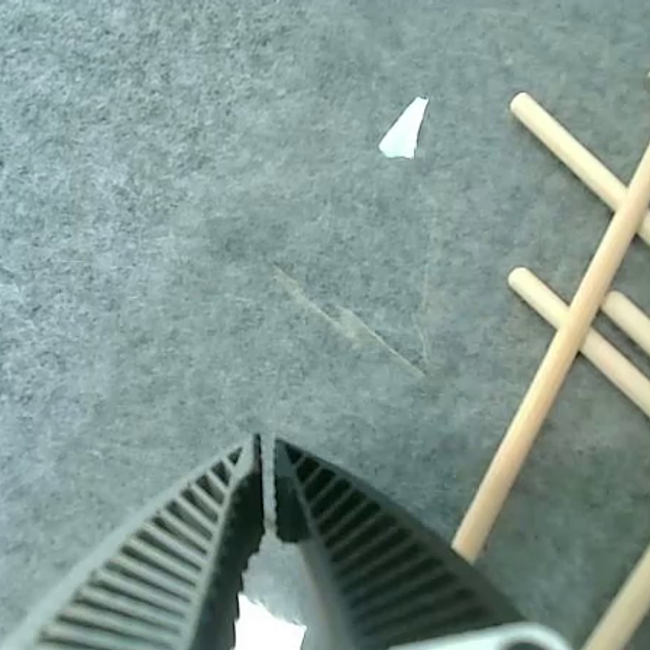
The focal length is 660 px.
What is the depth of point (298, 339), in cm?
14.5
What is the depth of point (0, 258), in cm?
15.6
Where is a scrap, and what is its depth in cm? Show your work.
Position in the image: (404, 129)
Edge pixels: (394, 158), (408, 104)
Apparent size = √((408 − 394)² + (158 − 104)²) = 56 px
True size ≈ 1.3 cm
Depth = focal length × true size ÷ apparent size = 660 × 1.3 ÷ 56 = 15.3 cm
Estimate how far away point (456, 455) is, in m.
0.139
